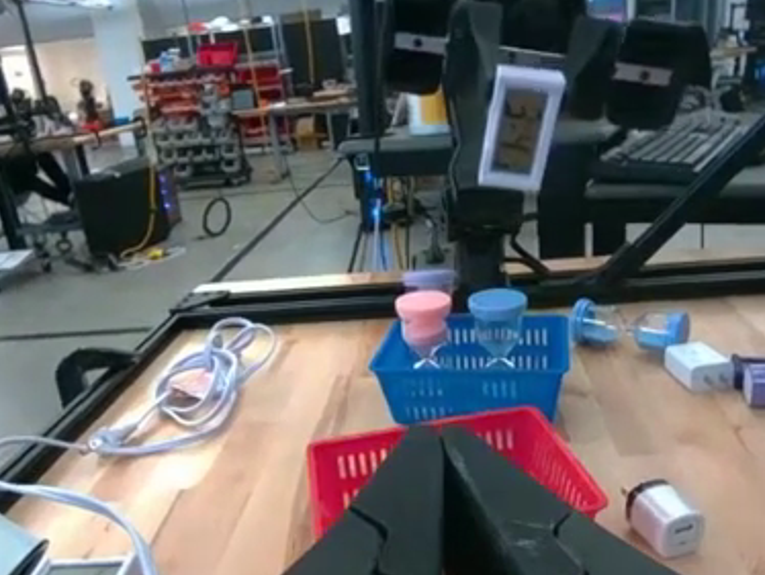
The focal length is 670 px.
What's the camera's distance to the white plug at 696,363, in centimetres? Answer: 54.0 cm
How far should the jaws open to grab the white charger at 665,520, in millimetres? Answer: 31 mm
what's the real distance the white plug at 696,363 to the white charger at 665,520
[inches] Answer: 8.5 in
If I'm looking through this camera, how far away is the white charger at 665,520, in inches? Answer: 14.4 in
